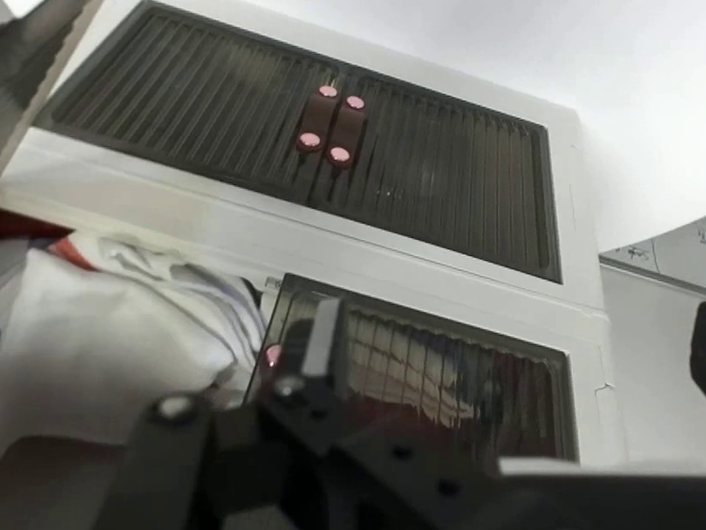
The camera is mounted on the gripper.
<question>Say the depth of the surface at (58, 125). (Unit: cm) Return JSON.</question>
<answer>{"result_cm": 45.8}</answer>
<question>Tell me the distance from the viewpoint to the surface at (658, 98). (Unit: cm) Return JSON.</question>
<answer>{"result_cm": 64.5}</answer>
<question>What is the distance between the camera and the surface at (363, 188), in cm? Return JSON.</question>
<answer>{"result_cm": 48.7}</answer>
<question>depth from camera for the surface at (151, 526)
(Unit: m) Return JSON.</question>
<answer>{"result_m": 0.086}</answer>
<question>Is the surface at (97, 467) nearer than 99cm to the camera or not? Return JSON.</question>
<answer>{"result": true}</answer>
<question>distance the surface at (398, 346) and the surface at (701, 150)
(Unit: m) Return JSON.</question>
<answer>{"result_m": 0.467}</answer>
